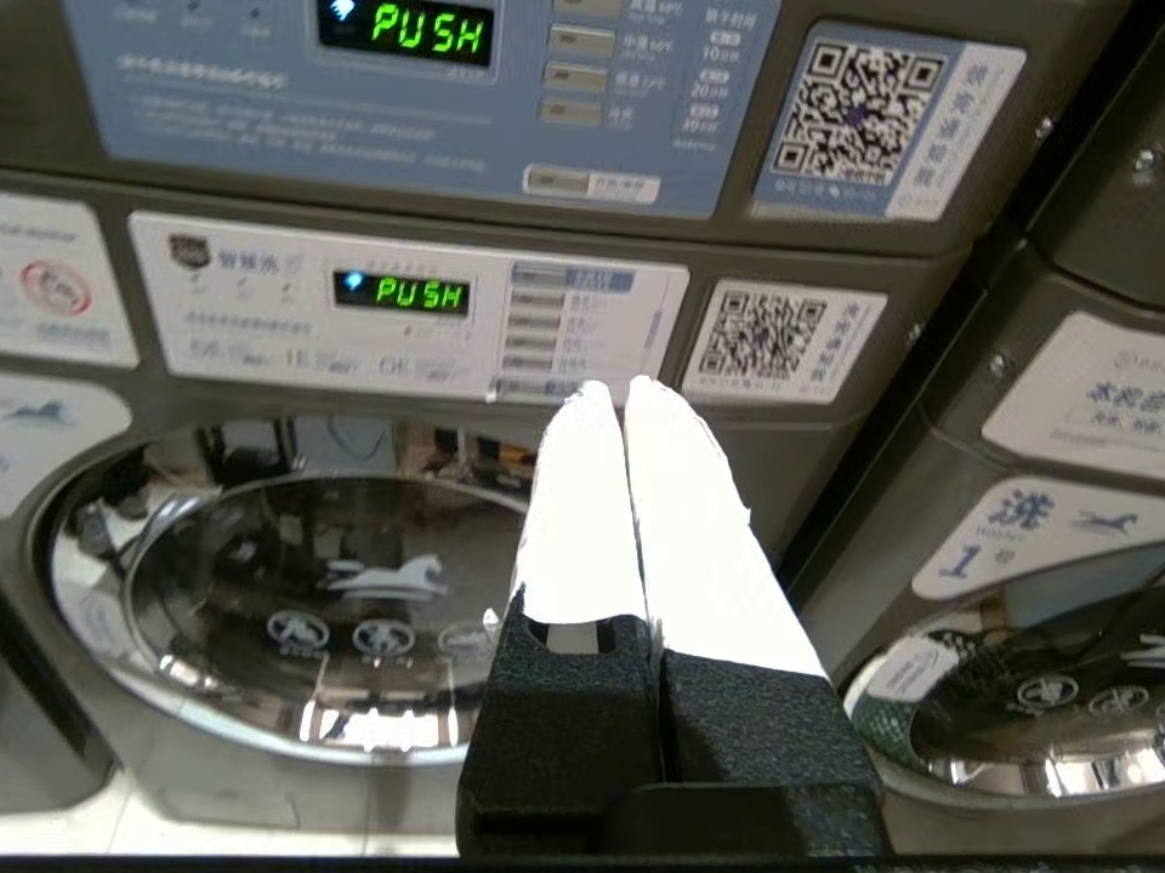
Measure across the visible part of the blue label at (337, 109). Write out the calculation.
Actual size: about 28.0 cm
Opposite edges: (95, 109), (744, 109)
Apparent size = 744 - 95 = 649 px
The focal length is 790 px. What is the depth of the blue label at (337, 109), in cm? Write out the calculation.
Distance = focal length * actual size / apparent size = 790 * 28.0 / 649 = 34.1 cm
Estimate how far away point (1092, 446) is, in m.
0.498
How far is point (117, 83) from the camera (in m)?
0.327
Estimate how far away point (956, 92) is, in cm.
35.2
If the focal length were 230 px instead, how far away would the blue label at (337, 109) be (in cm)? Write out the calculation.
Distance = focal length * actual size / apparent size = 230 * 28.0 / 649 = 9.9 cm
